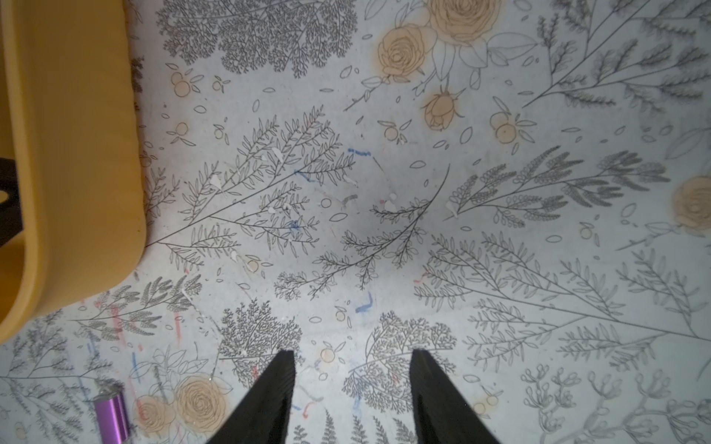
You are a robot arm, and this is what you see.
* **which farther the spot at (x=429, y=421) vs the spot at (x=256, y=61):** spot at (x=256, y=61)
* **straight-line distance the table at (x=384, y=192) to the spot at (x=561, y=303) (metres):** 0.12
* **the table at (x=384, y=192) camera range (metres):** 0.15
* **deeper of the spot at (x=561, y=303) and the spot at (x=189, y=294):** spot at (x=189, y=294)
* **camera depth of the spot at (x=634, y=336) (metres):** 0.14
